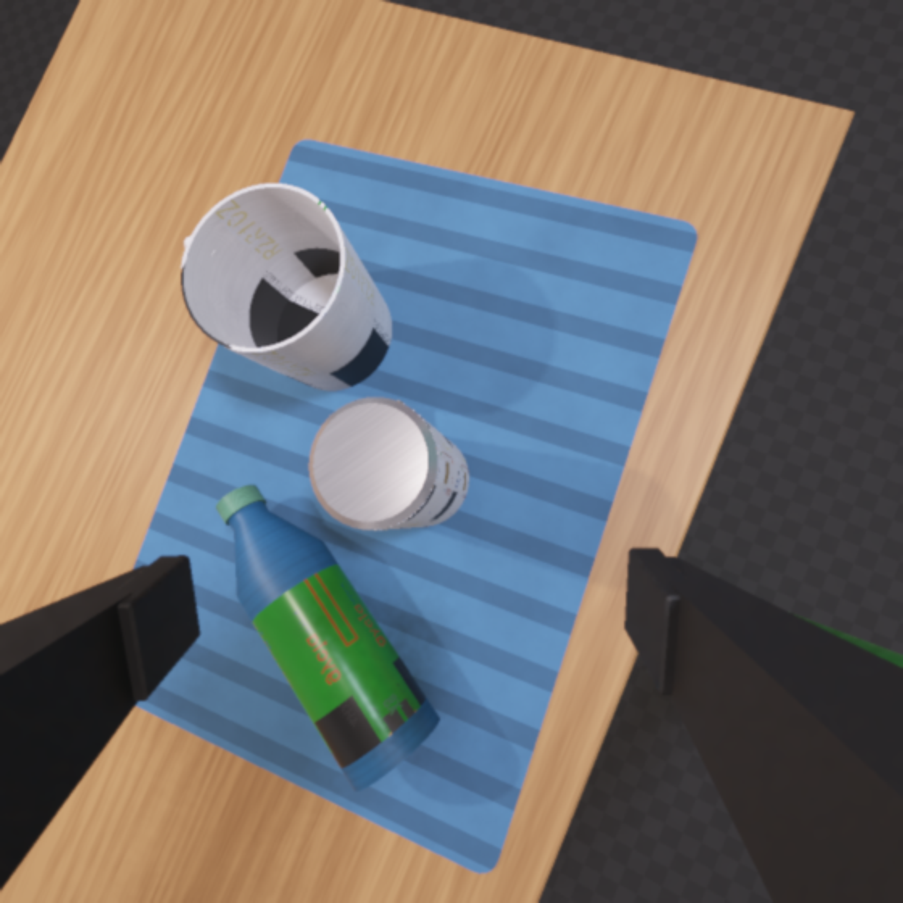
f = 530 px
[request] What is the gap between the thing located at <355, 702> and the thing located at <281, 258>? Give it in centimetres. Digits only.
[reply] 7.7
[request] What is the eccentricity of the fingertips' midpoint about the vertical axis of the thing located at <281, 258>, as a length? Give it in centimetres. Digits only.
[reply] 19.8
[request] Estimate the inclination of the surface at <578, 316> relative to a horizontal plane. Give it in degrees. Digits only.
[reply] 0
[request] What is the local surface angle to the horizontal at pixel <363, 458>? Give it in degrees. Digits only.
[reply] 0
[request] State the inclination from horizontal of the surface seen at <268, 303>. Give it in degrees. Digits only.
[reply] 87
